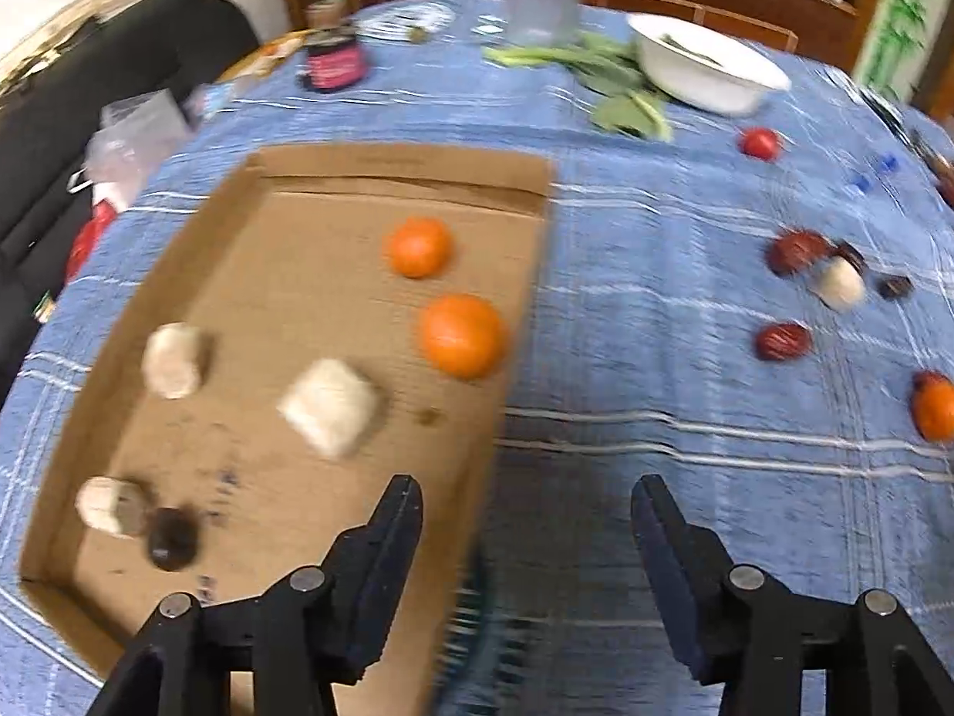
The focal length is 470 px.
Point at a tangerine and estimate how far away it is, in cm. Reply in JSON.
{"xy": [463, 337], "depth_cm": 18.9}
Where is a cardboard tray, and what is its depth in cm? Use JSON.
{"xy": [279, 267], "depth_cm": 24.5}
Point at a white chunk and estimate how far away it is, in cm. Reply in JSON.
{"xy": [330, 403], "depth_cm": 16.7}
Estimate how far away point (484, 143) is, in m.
0.295
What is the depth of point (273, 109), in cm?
34.6
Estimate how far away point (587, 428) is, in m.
0.199
